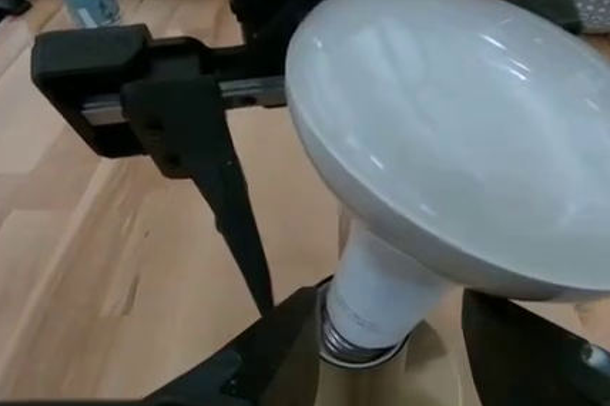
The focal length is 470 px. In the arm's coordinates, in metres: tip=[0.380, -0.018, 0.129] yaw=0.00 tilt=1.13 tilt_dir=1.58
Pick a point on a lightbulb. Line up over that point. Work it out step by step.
Lightbulb: pixel (500, 158)
Spot straight below the gripper: (393, 303)
Error right in the image: about 0.016 m
Error up in the image: about -0.001 m
Image right, in the arm's axes = (cos(yaw), sin(yaw)) = (cos(0.00), sin(0.00)) = (1.000, 0.000)
Image up, in the arm's axes = (-sin(yaw), cos(yaw)) = (0.000, 1.000)
Move = error right * image right + error up * image up = 0.016 * (1.000, 0.000) + (-0.001) * (0.000, 1.000) = (0.016, -0.001) m
Goal = tip + move = (0.380, -0.018) + (0.016, -0.001) = (0.396, -0.019) m
Length of the move = sqrt(0.016^2 + (-0.001)^2) = 0.016 m
Already lined up (within 0.02 m)? 0.016 < 0.02, so yes
